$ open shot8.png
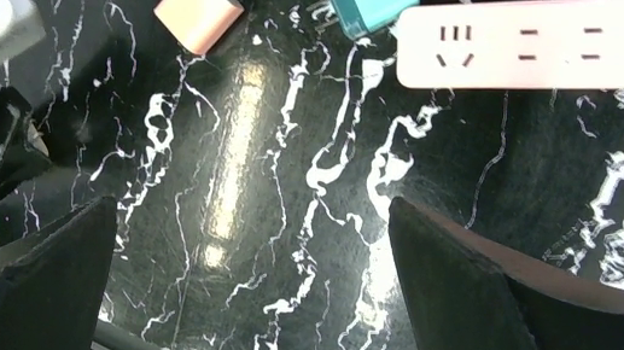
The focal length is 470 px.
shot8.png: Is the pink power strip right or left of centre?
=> Right
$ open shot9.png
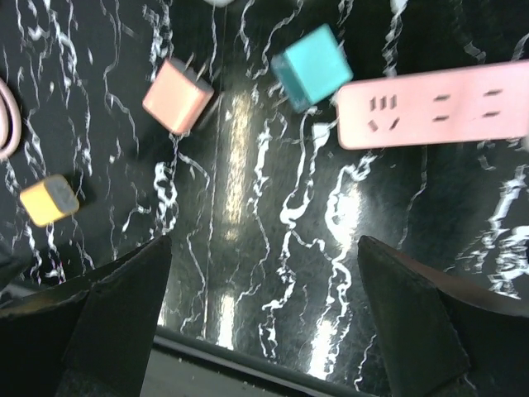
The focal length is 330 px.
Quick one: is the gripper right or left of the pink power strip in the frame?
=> Left
